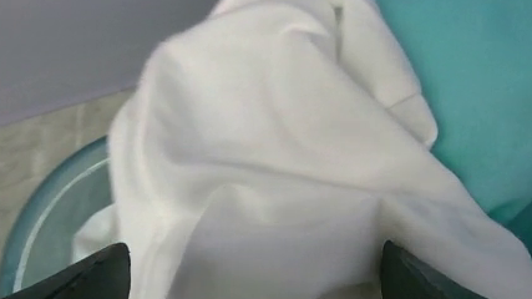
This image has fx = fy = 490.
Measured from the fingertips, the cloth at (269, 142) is 1.5 inches away.
